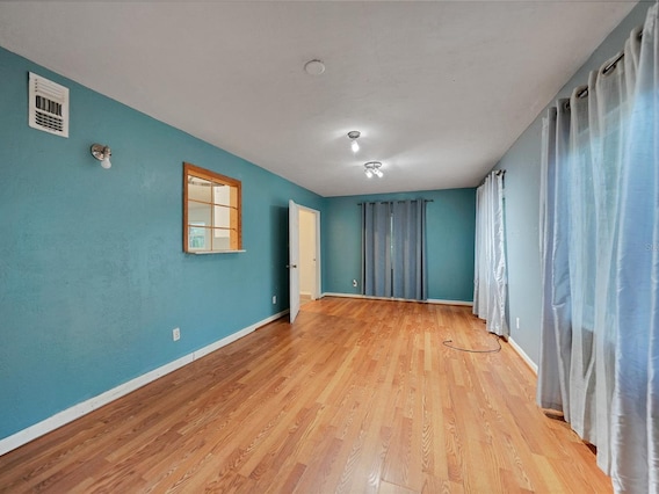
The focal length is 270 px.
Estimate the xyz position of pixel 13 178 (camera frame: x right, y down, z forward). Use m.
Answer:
(-1.88, -0.41, 1.47)

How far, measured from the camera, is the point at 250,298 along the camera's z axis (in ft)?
11.9

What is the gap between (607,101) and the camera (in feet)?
4.60

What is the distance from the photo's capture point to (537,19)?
1.37m

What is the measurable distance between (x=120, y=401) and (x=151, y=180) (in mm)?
1825

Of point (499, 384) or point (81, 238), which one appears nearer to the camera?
point (81, 238)

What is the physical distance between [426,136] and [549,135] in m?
1.10

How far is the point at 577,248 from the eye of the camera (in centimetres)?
166

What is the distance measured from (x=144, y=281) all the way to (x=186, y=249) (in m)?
0.50

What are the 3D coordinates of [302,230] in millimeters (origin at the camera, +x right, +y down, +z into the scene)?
(-729, -421, 6700)

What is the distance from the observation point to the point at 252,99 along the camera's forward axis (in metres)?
2.00

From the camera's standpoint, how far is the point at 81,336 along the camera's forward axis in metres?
1.78

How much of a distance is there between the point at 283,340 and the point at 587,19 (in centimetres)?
356

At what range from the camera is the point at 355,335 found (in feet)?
11.7

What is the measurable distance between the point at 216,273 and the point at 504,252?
3.50 meters

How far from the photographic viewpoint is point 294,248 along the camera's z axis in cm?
426

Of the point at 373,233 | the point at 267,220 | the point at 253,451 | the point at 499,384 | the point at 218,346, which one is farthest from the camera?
the point at 373,233

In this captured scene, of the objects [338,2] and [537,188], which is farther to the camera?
[537,188]

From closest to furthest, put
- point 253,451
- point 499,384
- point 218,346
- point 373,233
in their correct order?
point 253,451 < point 499,384 < point 218,346 < point 373,233

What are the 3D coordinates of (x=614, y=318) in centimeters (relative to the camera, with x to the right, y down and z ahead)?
(132, 33, 131)

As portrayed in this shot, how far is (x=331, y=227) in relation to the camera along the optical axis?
633 cm

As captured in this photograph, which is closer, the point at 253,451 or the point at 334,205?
the point at 253,451

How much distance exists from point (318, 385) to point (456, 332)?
237 centimetres
